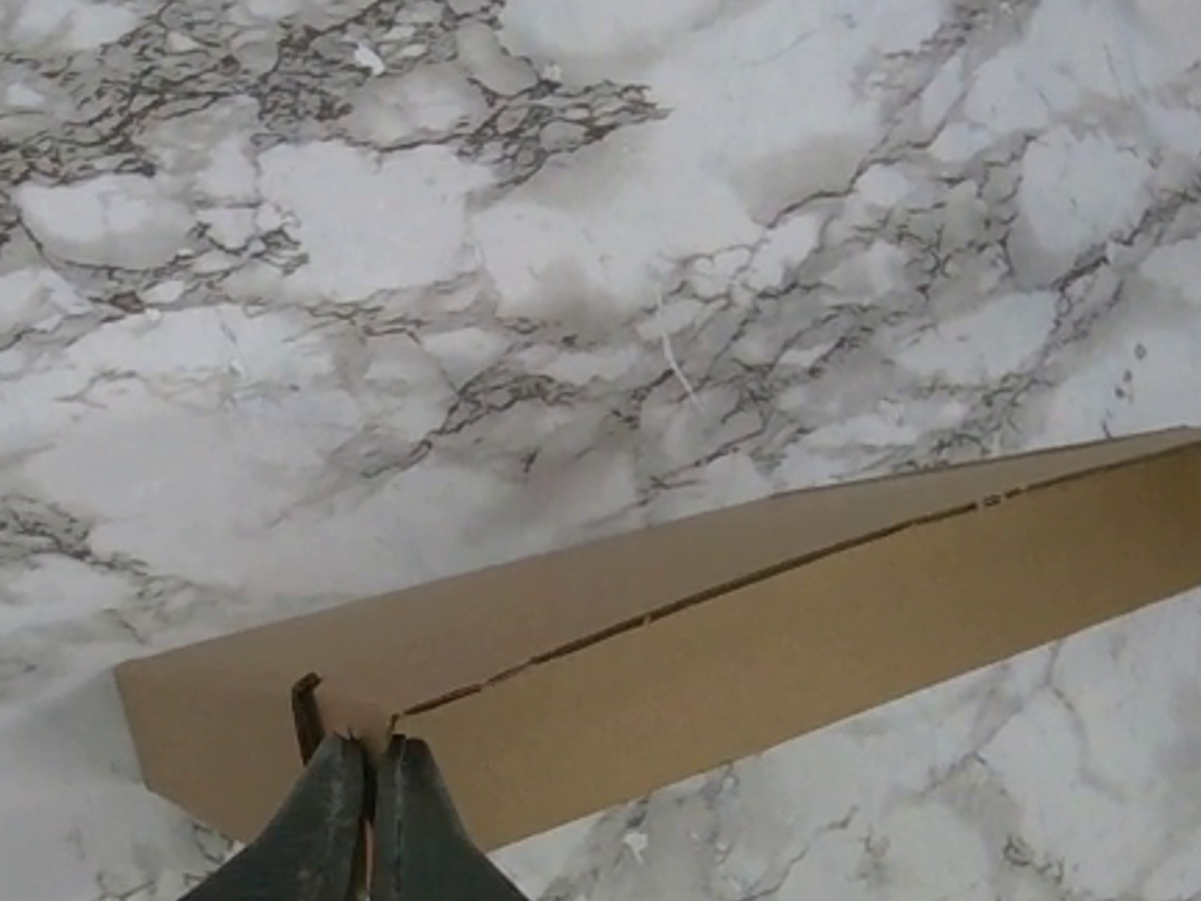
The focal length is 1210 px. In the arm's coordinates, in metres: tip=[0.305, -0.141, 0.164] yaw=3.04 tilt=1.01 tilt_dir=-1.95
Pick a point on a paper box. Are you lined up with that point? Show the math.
Paper box: pixel (635, 657)
Spot straight below the gripper: (191, 739)
Error right in the image ~ 0.042 m
Error up in the image ~ 0.014 m
Image right, in the arm's axes = (cos(yaw), sin(yaw)) = (cos(3.04), sin(3.04)) = (-0.995, 0.101)
Image up, in the arm's axes = (-sin(yaw), cos(yaw)) = (-0.101, -0.995)
Move = error right * image right + error up * image up = 0.042 * (-0.995, 0.101) + 0.014 * (-0.101, -0.995) = (-0.043, -0.010) m
New position = tip + move = (0.305, -0.141) + (-0.043, -0.010) = (0.262, -0.151) m
Length of the move = sqrt((-0.043)**2 + (-0.010)**2) = 0.044 m
Lined up (within 0.02 m)? 0.044 >= 0.02, so no
